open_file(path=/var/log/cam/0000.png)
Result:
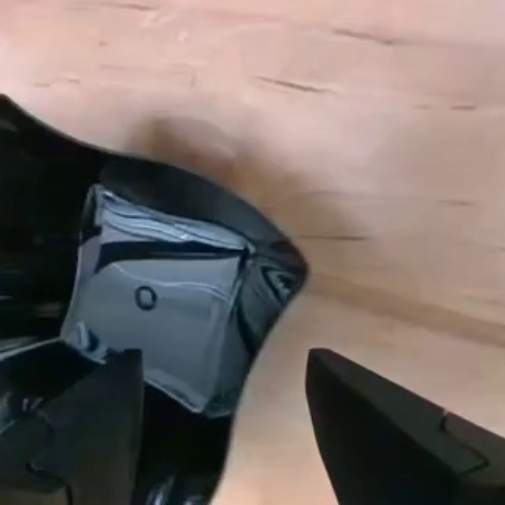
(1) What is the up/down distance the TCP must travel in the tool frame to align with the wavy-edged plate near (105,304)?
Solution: 0.8 cm up
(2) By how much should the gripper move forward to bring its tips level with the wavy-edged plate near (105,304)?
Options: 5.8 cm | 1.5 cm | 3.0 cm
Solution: 1.5 cm
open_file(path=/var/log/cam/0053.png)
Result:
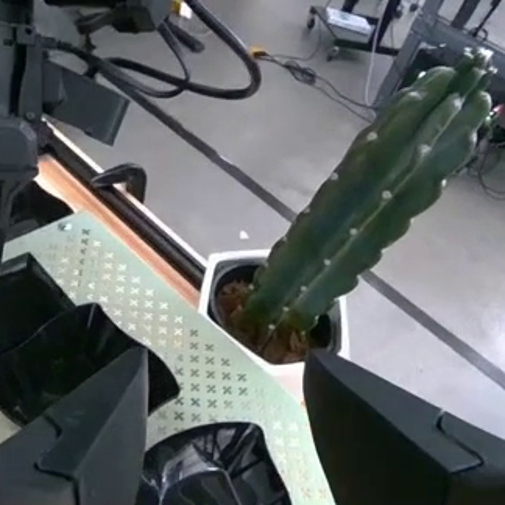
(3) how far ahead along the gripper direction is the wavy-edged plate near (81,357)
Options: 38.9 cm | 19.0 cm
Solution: 19.0 cm
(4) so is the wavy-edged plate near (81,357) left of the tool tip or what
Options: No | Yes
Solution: Yes
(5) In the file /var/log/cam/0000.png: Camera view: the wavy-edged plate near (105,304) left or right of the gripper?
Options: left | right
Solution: left
